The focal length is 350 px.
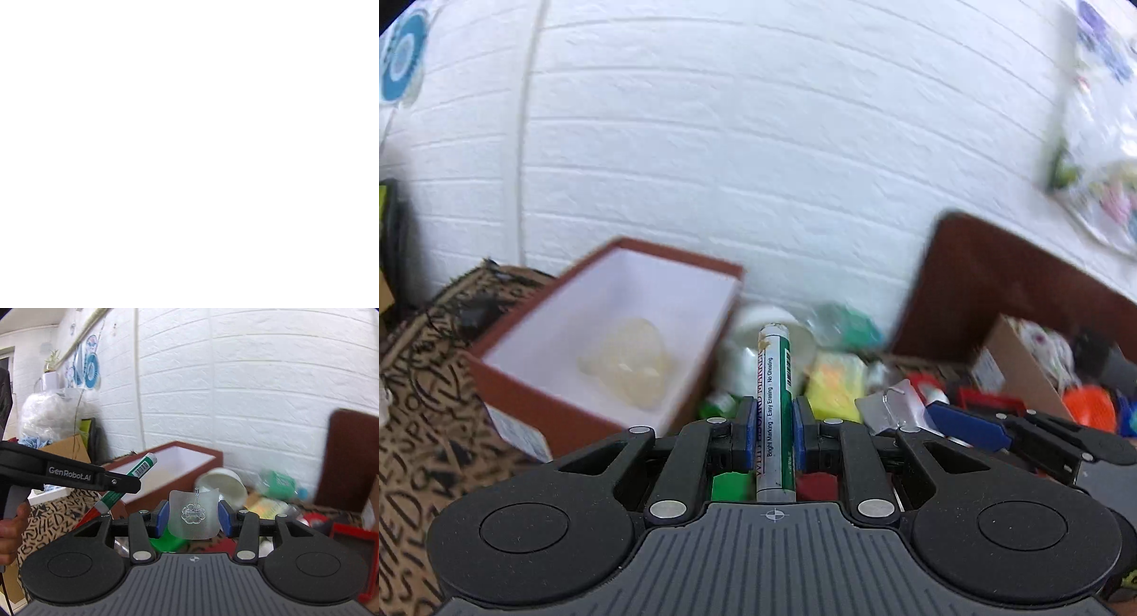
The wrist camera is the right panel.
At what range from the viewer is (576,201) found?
0.453 meters

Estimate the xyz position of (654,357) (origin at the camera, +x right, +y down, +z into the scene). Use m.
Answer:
(-0.145, 0.044, 0.419)

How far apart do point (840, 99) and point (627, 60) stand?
11.52 inches

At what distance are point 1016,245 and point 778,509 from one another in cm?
57.9

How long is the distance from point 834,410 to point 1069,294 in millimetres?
528

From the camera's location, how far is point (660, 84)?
14.65 inches

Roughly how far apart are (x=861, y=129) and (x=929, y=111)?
0.340 feet

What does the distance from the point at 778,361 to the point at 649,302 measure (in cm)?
38.2

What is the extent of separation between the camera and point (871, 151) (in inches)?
16.59

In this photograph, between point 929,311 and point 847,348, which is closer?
point 847,348

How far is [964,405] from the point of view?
36.7 cm

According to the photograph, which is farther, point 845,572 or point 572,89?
point 572,89

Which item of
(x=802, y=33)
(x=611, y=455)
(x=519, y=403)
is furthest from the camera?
(x=802, y=33)

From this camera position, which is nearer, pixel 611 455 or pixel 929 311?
pixel 611 455

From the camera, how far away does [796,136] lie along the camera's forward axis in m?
0.414

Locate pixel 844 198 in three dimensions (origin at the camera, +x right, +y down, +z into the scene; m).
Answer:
(0.100, -0.169, 0.457)

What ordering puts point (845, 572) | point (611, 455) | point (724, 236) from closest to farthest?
point (845, 572)
point (611, 455)
point (724, 236)

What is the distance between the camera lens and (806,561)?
0.047 meters

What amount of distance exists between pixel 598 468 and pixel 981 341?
63.6 centimetres

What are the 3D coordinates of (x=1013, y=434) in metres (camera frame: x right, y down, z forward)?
(0.142, 0.066, 0.165)

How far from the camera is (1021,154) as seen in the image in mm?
399

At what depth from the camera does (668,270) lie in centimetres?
45.9

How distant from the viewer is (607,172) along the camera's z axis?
17.03 inches
